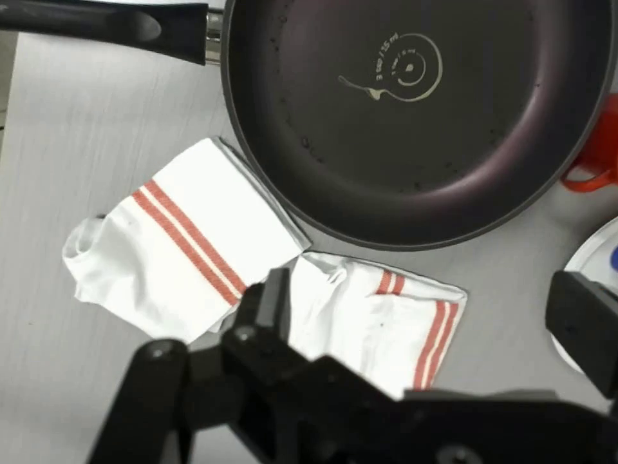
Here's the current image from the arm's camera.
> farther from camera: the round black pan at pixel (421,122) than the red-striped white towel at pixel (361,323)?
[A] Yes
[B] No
B
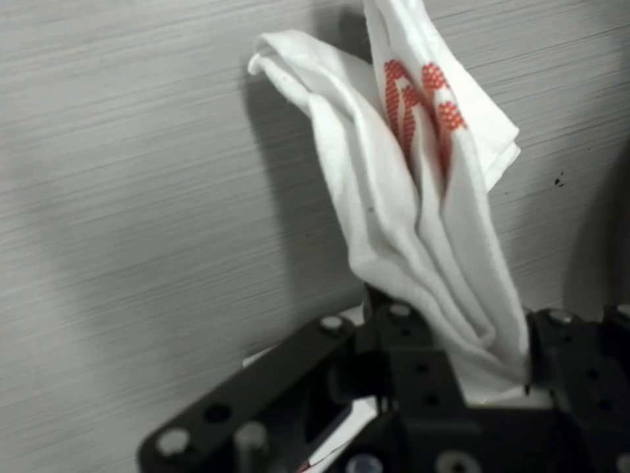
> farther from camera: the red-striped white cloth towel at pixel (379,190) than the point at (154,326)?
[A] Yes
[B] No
B
